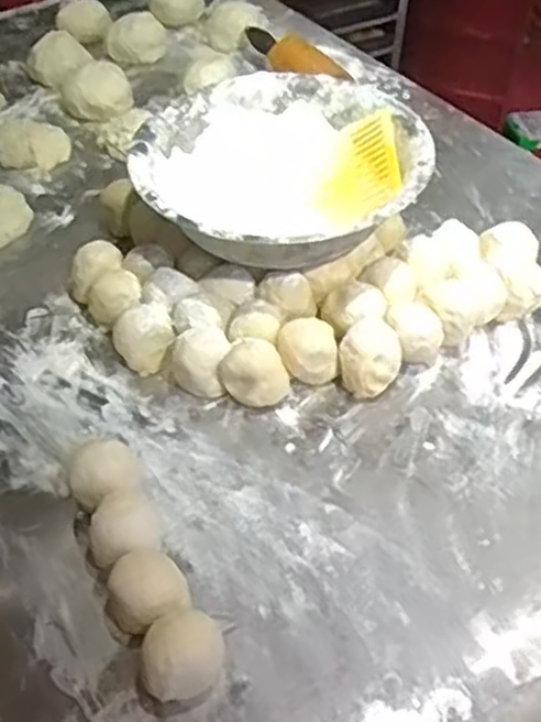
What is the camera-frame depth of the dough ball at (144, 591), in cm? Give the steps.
Edges: (108, 613), (181, 572)
Real span across the view ≈ 5.9 cm
Span in the image = √((181 - 108)² + (613 - 572)²) = 84 px
Focal length ≈ 830 px
Distance = focal length × real span / span in the image = 830 × 5.9 / 84 = 58.3 cm
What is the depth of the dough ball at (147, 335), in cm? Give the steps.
Edges: (143, 303), (143, 376)
Real span across the view ≈ 6.8 cm
Span in the image = 376 - 303 = 73 px
Distance = focal length × real span / span in the image = 830 × 6.8 / 73 = 77.3 cm
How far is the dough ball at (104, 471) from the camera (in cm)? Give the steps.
Edges: (70, 489), (135, 454)
Real span across the view ≈ 5.8 cm
Span in the image = √((135 - 70)² + (489 - 454)²) = 74 px
Distance = focal length × real span / span in the image = 830 × 5.8 / 74 = 65.1 cm
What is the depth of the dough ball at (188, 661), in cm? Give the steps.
Edges: (182, 609), (182, 701)
Real span across the view ≈ 6.2 cm
Span in the image = 701 - 609 = 92 px
Distance = focal length × real span / span in the image = 830 × 6.2 / 92 = 55.9 cm
